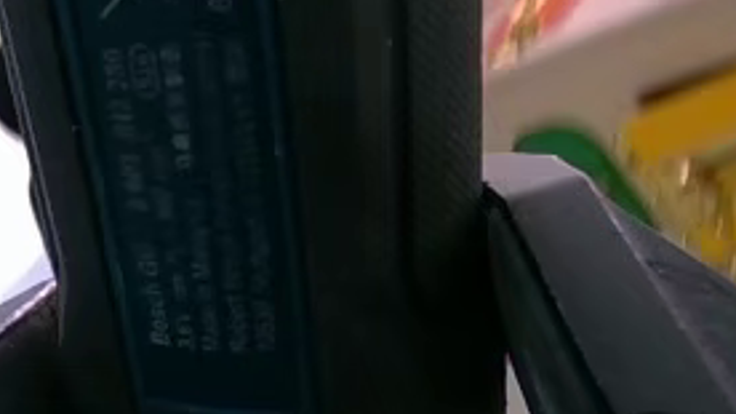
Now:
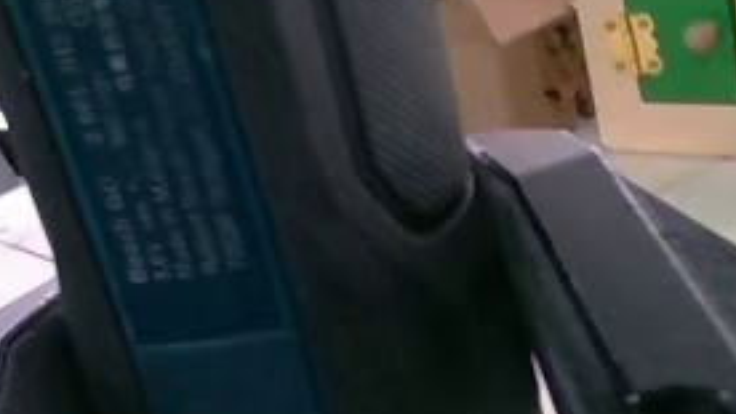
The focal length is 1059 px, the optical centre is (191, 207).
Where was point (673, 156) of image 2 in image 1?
hidden
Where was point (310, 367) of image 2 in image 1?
moved
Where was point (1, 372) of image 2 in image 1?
on the gripper
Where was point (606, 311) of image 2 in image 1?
on the gripper
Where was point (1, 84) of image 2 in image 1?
on the gripper
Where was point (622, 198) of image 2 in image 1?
on the gripper
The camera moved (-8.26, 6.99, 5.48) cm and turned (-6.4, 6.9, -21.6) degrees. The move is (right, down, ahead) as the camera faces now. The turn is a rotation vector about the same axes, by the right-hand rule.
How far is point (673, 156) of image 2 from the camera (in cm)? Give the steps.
Same point in image 1: hidden, so can't triangulate
Estimated depth: about 45.6 cm
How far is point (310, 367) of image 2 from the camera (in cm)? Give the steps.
Same point in image 1: it moved, so can't triangulate
Estimated depth: about 7.6 cm
